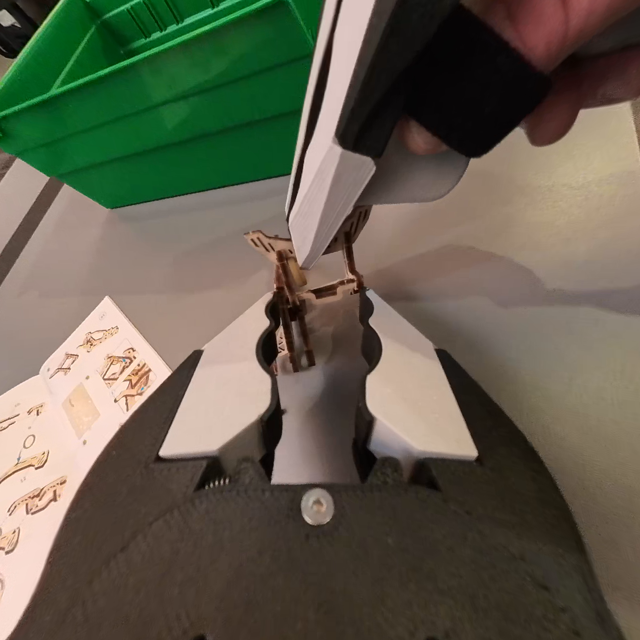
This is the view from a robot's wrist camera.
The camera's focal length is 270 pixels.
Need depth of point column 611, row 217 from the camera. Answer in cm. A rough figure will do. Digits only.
14
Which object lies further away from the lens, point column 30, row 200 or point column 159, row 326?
point column 30, row 200
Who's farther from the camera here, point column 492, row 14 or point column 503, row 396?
point column 503, row 396
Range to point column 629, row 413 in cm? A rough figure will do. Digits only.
11
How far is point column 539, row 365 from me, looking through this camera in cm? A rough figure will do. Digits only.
13
